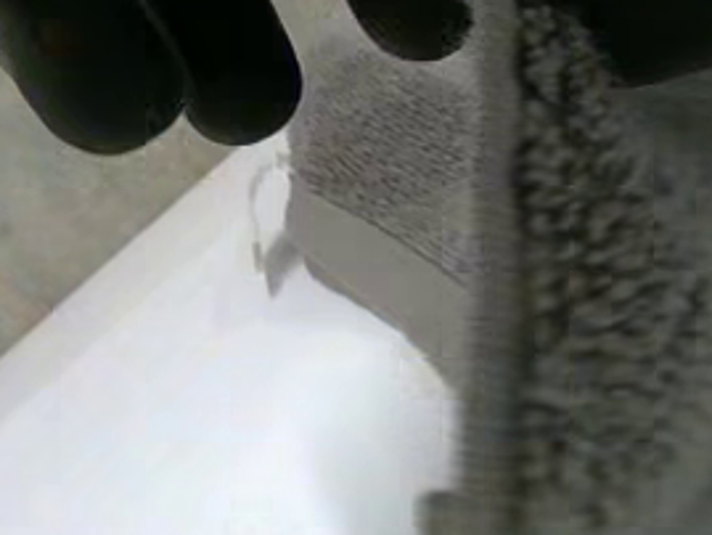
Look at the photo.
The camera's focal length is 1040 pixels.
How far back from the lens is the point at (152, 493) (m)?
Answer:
0.316 meters
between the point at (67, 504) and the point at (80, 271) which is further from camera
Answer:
the point at (80, 271)
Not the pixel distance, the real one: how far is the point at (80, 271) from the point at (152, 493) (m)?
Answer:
0.362 meters
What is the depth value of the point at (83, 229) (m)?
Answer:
0.648 meters
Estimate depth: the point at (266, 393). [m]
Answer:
0.312 meters
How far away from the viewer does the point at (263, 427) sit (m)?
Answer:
0.295 meters
